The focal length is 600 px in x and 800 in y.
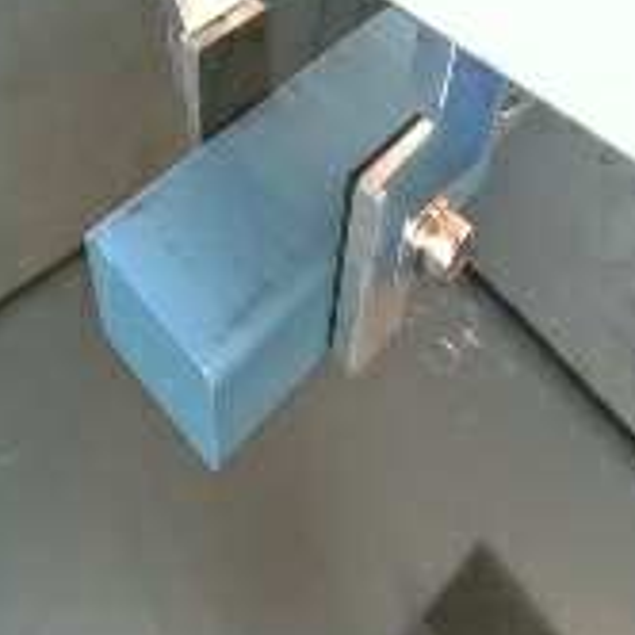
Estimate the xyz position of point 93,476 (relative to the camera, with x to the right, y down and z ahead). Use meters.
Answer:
(-0.117, 0.062, 0.298)

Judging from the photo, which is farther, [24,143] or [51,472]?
[24,143]

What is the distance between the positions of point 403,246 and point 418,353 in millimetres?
241

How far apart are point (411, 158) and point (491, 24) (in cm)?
4.9

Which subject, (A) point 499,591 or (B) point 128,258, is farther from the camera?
(A) point 499,591

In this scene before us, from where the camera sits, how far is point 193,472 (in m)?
0.307

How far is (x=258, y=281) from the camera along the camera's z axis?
0.129 meters

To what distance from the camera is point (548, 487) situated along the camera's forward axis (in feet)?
1.093

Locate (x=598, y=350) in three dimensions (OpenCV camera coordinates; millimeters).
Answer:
(158, 15, 356)

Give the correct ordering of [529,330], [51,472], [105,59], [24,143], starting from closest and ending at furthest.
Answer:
1. [51,472]
2. [24,143]
3. [105,59]
4. [529,330]

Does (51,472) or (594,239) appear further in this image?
(594,239)

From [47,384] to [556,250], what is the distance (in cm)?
29.9

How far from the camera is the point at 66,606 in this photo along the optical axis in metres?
0.266

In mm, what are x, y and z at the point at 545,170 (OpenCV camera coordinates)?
(133, -64, 375)

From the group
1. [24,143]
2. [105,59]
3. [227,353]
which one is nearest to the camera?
[227,353]

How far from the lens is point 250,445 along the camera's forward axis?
1.047 feet

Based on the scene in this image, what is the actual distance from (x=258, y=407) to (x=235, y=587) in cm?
17.4

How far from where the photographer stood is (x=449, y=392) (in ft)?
1.160

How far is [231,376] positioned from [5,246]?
270 millimetres

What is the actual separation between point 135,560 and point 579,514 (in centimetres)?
23.3

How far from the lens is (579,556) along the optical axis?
0.316 meters

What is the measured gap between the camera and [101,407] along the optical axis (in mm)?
317

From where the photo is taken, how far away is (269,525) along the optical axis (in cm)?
30.0
